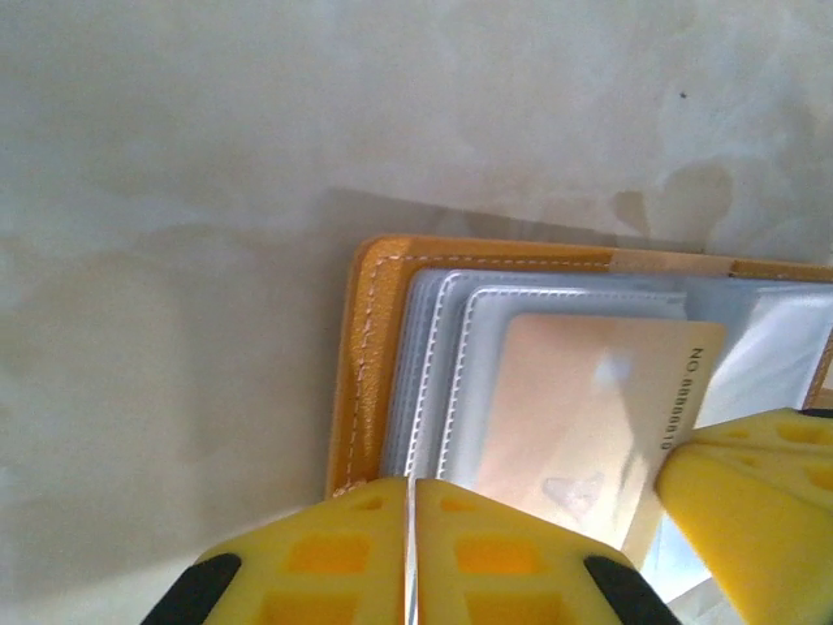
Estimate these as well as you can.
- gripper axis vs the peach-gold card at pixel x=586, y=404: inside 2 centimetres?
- No
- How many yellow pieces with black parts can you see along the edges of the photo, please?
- There are three yellow pieces.
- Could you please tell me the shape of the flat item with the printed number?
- Rectangular with rounded corners
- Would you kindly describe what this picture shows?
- An open brown holder with clear plastic sleeves and a peach-gold card lies on a pale, mottled surface, with yellow gripper parts in the foreground.
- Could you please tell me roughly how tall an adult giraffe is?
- About 5 metres
